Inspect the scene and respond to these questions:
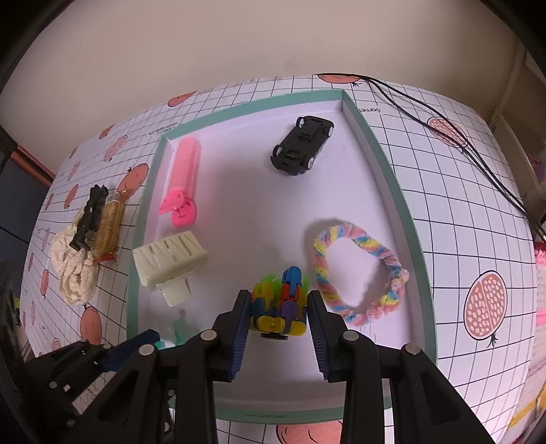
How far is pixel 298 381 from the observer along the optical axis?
12.8 cm

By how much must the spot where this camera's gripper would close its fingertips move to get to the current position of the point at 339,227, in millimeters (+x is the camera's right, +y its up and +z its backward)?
(43, 46, -15)

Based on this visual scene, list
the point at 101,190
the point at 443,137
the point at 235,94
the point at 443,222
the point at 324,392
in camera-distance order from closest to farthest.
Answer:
the point at 324,392, the point at 443,222, the point at 443,137, the point at 101,190, the point at 235,94

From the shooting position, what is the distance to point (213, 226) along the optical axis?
185 mm

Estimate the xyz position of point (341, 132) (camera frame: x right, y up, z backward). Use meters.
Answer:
(0.070, 0.118, -0.198)

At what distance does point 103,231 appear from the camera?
19.1 centimetres

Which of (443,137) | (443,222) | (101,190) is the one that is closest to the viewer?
(443,222)

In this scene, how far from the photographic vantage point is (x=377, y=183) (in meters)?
0.167

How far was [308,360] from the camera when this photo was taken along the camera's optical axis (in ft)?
0.434

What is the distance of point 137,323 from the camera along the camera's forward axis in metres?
0.148

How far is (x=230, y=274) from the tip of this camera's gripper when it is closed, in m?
0.054

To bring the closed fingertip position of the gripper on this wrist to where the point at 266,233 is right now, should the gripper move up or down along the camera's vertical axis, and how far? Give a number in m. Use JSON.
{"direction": "up", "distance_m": 0.043}

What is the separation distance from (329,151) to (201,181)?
0.136 metres

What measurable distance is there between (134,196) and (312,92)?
0.260 m

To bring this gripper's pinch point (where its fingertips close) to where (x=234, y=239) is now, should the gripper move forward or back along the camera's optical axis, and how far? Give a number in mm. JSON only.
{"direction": "forward", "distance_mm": 47}

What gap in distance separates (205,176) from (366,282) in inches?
7.37

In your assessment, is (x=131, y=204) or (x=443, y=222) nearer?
(x=443, y=222)

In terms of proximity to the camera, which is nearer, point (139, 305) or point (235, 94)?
point (139, 305)

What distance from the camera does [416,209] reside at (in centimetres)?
15.6

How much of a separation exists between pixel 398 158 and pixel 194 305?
0.240m

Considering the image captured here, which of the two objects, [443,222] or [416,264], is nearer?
[416,264]

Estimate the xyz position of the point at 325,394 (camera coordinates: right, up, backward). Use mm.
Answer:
(35, -111, -119)

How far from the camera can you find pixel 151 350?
64 mm

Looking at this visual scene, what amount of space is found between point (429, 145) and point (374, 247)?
158mm

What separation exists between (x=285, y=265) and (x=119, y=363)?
0.497 feet

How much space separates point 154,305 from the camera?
170 millimetres

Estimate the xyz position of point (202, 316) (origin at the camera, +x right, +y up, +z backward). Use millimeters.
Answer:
(-61, -62, -158)
